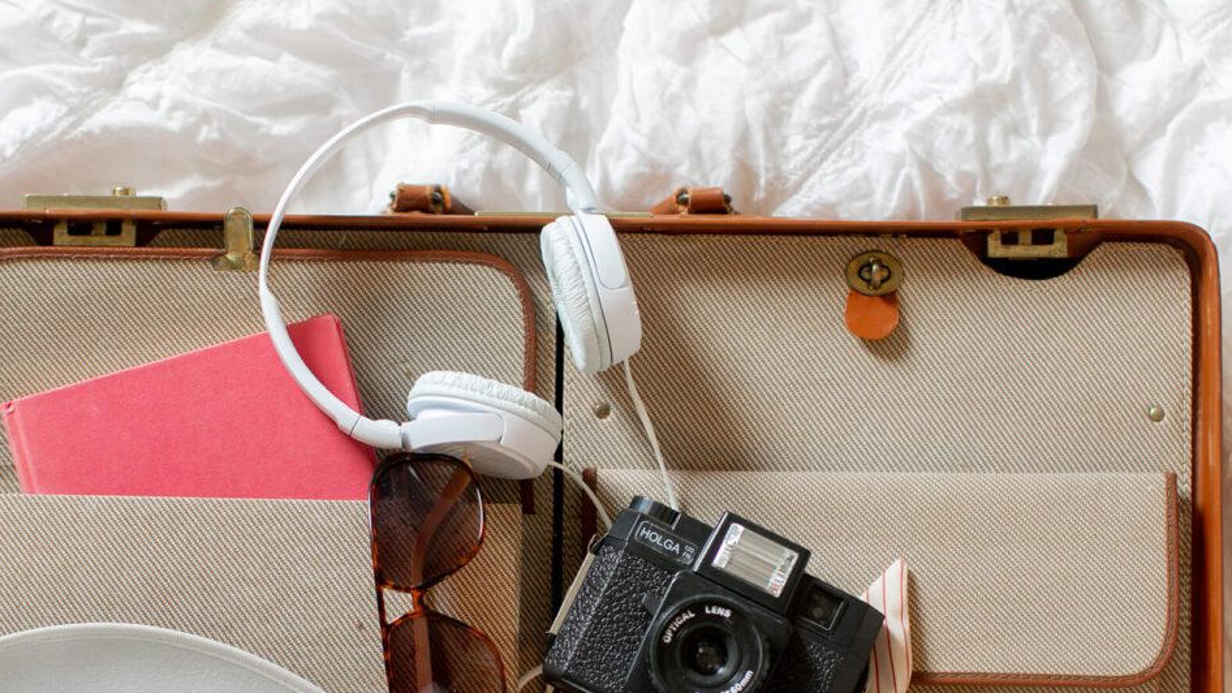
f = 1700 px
the white headphones depth estimate = 74 centimeters
object width the headphone headband = 15 centimeters
the pink book cover depth from viewpoint = 79 centimeters
direct distance the black film camera at [716, 641]–the headphone headband at [324, 154] = 28 centimeters
